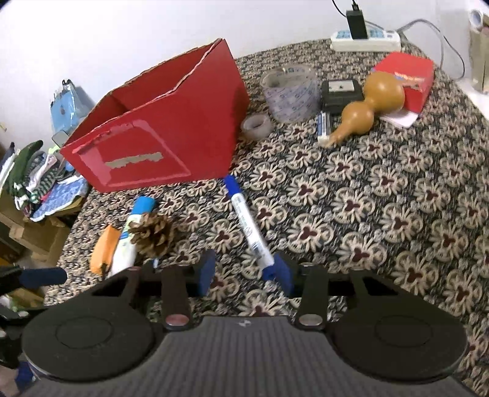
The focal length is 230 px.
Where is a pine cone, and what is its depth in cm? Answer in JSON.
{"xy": [151, 235], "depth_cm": 22.6}
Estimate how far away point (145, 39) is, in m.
0.545
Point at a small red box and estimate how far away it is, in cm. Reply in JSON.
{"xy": [406, 79], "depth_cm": 21.7}
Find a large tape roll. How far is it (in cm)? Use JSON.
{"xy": [289, 92], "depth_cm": 26.3}
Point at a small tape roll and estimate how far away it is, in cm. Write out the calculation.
Pixel: (257, 127)
Endpoints: (240, 127), (273, 127)
Size in the image = 273 − 240 = 33 px
Real size ≈ 4.6 cm
Distance from the camera = focal length × real size ÷ size in the image = 230 × 4.6 ÷ 33 = 32.1 cm
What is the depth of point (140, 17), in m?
0.477
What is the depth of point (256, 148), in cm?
29.7
